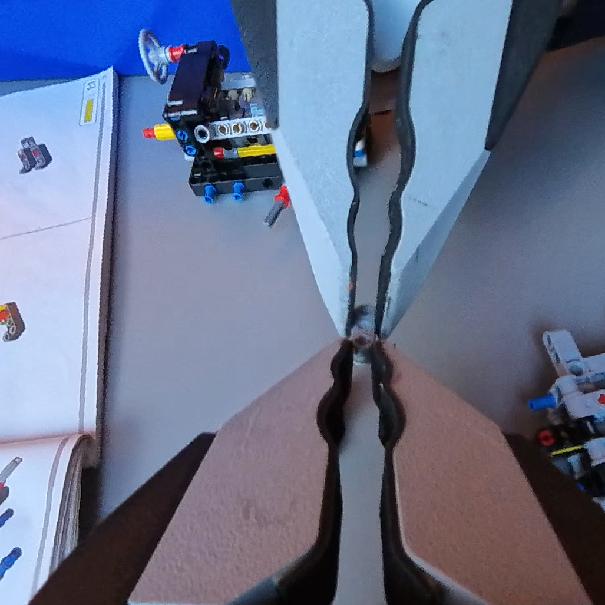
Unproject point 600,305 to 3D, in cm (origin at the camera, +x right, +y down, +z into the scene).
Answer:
(13.0, 0.2, 19.4)

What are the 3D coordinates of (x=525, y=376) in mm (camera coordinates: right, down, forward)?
(92, 31, 182)

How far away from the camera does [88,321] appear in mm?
241

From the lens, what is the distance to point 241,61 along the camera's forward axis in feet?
1.11

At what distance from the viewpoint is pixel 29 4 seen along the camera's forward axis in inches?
13.18

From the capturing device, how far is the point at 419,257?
0.482 feet

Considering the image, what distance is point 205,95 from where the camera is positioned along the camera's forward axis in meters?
0.25

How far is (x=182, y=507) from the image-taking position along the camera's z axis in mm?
77

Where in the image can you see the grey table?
[595,202]

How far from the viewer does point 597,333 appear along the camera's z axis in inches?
7.36

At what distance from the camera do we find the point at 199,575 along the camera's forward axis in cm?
6.5
